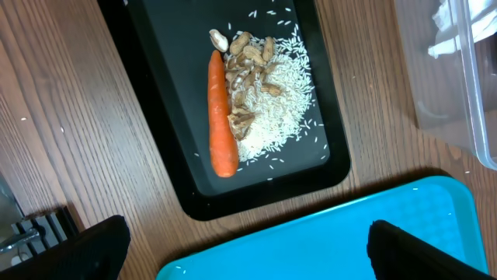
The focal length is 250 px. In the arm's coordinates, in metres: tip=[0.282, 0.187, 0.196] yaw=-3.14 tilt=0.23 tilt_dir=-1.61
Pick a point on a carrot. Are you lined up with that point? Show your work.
Carrot: at (223, 147)
Where the gripper would land: (247, 135)
Gap right in the image ≈ -0.026 m
Gap up in the image ≈ -0.013 m
Image right, in the arm's axes = (cos(yaw), sin(yaw)) = (cos(-3.14), sin(-3.14)) = (-1.000, -0.002)
Image up, in the arm's axes = (-sin(yaw), cos(yaw)) = (0.002, -1.000)
Move = gap right × image right + gap up × image up = -0.026 × (-1.000, -0.002) + (-0.013) × (0.002, -1.000) = (0.026, 0.013) m
Target = tip + move = (0.282, 0.187) + (0.026, 0.013) = (0.308, 0.200) m
Distance to move = √(0.026² + 0.013²) = 0.029 m
Lined up (within 0.02 m)? 0.029 ≥ 0.02, so no
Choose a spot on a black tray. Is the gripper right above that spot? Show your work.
Black tray: at (165, 24)
Where the gripper would land: (247, 135)
Gap right in the image ≈ -0.090 m
Gap up in the image ≈ 0.114 m
Image right, in the arm's axes = (cos(yaw), sin(yaw)) = (cos(-3.14), sin(-3.14)) = (-1.000, -0.002)
Image up, in the arm's axes = (-sin(yaw), cos(yaw)) = (0.002, -1.000)
Move = gap right × image right + gap up × image up = -0.090 × (-1.000, -0.002) + 0.114 × (0.002, -1.000) = (0.090, -0.114) m
Target = tip + move = (0.282, 0.187) + (0.090, -0.114) = (0.372, 0.073) m
Distance to move = √(0.090² + (-0.114)²) = 0.145 m
Lined up (within 0.02 m)? 0.145 ≥ 0.02, so no
